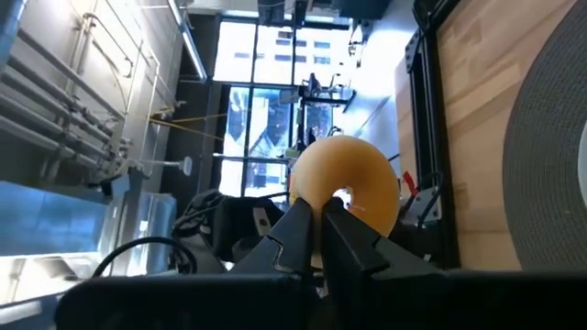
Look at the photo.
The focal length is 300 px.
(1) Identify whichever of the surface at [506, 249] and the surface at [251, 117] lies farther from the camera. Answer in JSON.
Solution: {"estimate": "surface at [251, 117]"}
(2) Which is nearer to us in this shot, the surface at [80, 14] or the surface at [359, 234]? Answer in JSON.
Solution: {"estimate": "surface at [359, 234]"}
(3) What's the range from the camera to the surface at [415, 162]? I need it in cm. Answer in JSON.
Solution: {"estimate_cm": 54.5}
